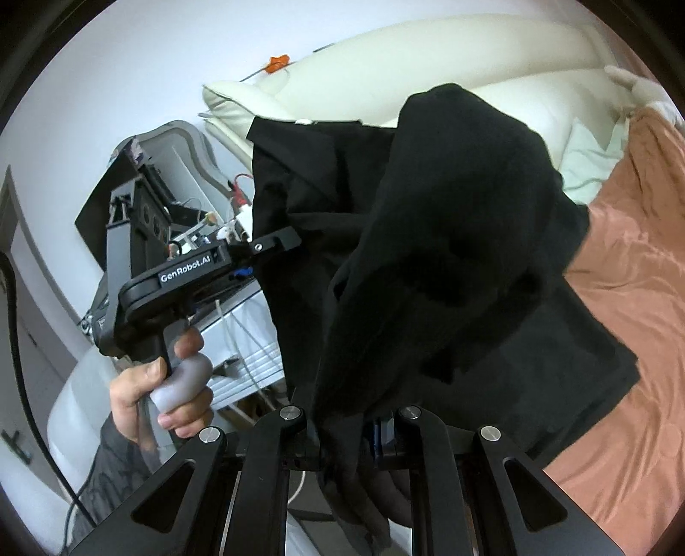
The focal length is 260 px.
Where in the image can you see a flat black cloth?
[591, 363]

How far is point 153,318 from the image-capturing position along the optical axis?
0.133 m

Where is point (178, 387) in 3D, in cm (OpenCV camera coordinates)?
(-10.3, 5.7, 13.2)

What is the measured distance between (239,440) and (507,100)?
813 millimetres

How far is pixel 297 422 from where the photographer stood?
75 mm

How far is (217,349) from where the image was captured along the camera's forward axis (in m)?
0.364

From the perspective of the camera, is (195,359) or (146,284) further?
(195,359)

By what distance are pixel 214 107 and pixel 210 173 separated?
21.1 centimetres

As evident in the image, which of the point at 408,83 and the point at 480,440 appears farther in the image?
the point at 408,83

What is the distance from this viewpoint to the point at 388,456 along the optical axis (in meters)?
0.067

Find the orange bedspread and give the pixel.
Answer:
(634, 299)

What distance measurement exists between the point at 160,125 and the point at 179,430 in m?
0.714

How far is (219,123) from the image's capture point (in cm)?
36.3

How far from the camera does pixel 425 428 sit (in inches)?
2.69

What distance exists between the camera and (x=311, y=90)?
1.414ft

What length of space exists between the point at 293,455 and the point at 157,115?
2.595 feet

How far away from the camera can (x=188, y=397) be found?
0.137 m

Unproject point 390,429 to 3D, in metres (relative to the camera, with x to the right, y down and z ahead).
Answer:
(0.014, 0.043, 0.077)

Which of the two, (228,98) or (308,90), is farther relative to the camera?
(308,90)
